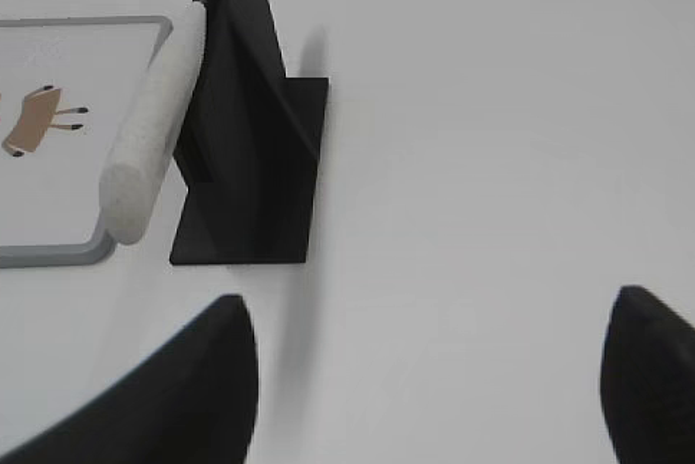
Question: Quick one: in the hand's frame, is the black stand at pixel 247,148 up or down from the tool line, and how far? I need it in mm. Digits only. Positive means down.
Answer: 63

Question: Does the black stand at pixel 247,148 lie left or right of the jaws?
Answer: left

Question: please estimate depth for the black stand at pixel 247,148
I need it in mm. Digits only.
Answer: 396

